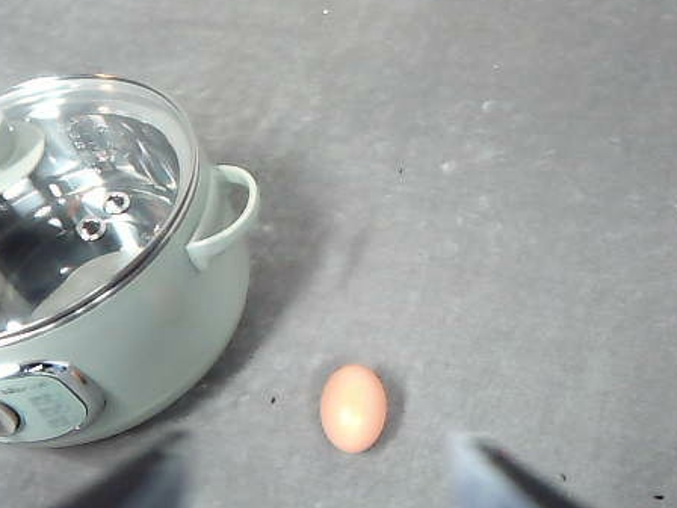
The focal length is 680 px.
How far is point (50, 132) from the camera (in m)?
0.48
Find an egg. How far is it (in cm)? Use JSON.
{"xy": [355, 405], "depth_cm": 41.8}
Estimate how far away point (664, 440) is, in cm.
40.8
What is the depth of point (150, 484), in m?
0.10
